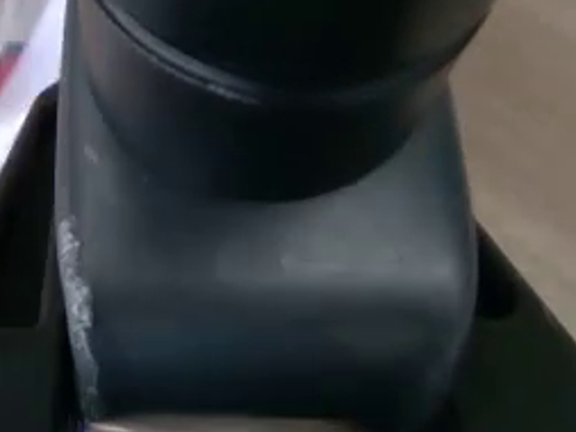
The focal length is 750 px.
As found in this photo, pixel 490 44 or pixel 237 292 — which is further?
pixel 490 44

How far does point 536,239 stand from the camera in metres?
0.34

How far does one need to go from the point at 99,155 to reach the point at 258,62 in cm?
2.3

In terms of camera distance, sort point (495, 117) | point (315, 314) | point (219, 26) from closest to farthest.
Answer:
1. point (219, 26)
2. point (315, 314)
3. point (495, 117)

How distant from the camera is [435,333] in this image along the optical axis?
0.07 metres

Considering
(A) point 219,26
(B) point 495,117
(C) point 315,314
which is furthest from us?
(B) point 495,117

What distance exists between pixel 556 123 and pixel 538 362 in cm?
29.2

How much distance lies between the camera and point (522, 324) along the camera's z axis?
3.63 inches

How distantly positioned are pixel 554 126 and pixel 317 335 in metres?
0.31

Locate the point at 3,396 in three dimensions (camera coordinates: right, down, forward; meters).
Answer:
(-0.029, 0.018, 0.073)

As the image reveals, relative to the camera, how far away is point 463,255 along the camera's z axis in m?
0.08

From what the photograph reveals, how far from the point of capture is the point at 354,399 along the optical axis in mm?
78

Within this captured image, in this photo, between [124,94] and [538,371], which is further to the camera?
[538,371]

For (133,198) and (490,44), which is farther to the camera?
(490,44)

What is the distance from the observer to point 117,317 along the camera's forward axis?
69mm

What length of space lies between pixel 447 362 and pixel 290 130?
3.0cm

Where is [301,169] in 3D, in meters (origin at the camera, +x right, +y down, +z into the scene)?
(0.001, -0.004, 0.067)

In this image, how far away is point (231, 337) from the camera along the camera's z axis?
0.235 feet

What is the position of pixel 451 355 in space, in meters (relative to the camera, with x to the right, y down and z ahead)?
(0.015, 0.013, 0.077)

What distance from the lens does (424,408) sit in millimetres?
80

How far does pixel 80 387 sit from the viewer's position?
0.247 feet

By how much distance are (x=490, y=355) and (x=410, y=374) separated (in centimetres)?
1.5
